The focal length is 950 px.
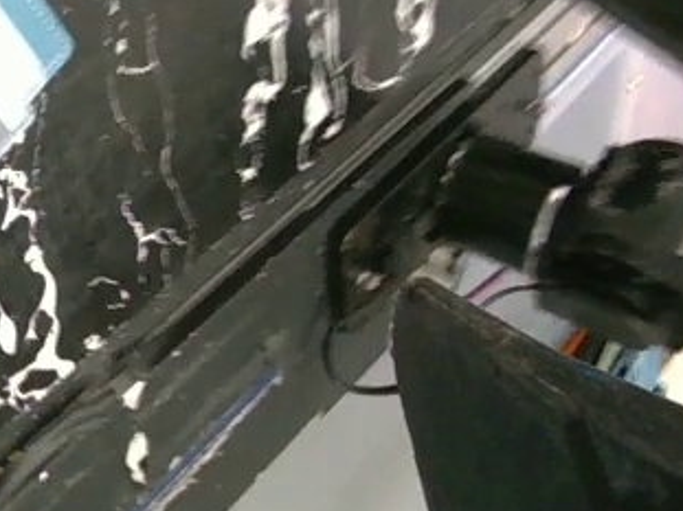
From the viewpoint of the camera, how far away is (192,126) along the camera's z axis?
0.335 m

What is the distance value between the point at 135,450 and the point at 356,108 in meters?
0.177

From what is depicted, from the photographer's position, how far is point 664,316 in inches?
17.42

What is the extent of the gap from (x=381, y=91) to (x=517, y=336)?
0.335 m

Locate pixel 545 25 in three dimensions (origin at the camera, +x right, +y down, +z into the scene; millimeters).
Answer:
(116, -136, 578)

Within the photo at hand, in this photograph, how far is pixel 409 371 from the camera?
14.7cm

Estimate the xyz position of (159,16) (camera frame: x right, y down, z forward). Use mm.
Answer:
(-59, -78, 299)

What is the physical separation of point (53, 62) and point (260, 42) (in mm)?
105

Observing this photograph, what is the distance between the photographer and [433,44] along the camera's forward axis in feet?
1.546

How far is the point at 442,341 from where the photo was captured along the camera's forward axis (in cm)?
13.2

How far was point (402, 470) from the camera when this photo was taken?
658mm

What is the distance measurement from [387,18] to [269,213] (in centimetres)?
10.3

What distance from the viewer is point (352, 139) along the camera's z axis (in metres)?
0.438

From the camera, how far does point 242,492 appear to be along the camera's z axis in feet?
1.555

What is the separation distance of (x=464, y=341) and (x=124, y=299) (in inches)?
9.31

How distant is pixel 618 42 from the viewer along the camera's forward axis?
695 mm

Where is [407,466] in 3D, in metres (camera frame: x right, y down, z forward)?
(0.039, 0.138, 0.661)

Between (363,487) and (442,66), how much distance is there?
26.8 centimetres
